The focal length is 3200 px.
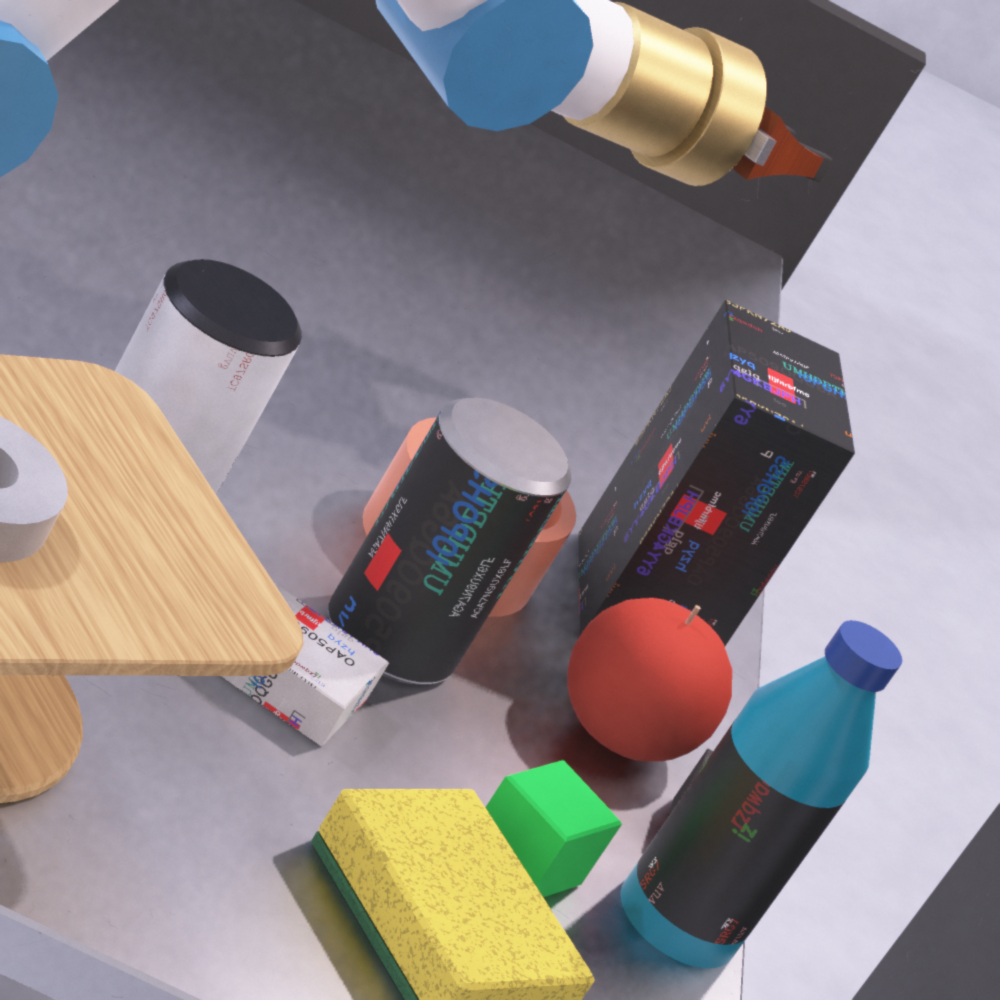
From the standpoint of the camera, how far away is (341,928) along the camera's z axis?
4.231 feet

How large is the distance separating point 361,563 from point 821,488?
22.8 cm

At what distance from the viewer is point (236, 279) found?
1.412 m

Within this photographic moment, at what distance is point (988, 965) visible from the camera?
7.006 feet

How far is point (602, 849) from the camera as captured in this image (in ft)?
4.525

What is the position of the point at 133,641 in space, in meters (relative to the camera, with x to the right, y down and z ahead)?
(-0.137, 0.053, 1.191)

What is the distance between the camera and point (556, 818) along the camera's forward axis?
135.1cm

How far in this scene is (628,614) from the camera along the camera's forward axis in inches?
57.81

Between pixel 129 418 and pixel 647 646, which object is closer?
pixel 129 418

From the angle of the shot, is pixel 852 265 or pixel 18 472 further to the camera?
pixel 852 265

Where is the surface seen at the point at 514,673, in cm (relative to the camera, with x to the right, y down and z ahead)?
(0.7, 8.2, 150.4)

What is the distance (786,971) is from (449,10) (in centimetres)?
139.7

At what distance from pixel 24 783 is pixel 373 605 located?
9.12 inches

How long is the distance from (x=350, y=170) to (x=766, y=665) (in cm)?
133.6

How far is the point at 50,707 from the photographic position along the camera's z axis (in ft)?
4.260

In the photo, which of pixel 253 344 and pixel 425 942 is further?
pixel 253 344

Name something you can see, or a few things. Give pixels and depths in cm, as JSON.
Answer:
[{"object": "bottle", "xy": [761, 802], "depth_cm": 134.1}, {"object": "box", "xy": [720, 475], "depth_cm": 150.8}]

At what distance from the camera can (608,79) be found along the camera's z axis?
1.540 m
